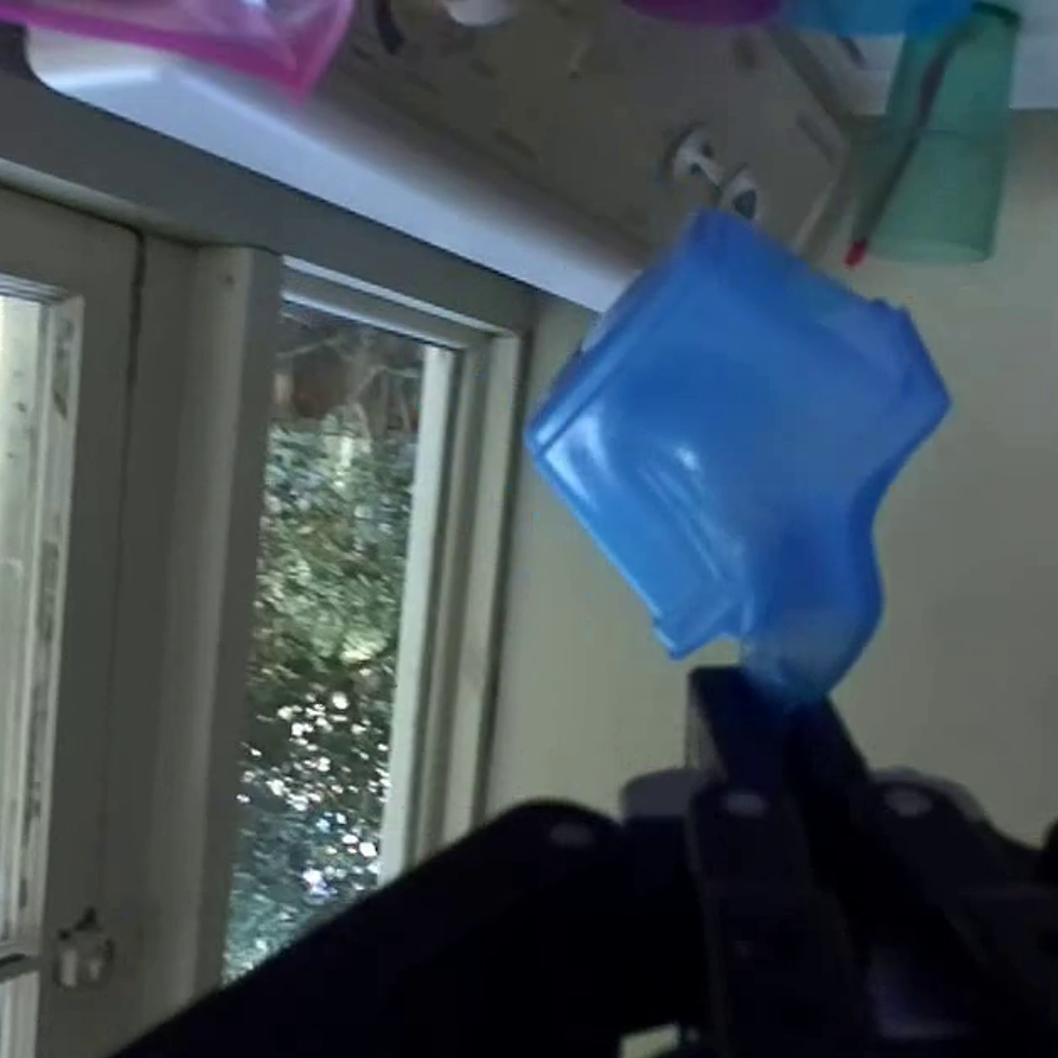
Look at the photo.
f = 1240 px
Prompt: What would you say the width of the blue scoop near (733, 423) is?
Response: 44 mm

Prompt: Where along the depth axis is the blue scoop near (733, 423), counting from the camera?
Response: 154 mm

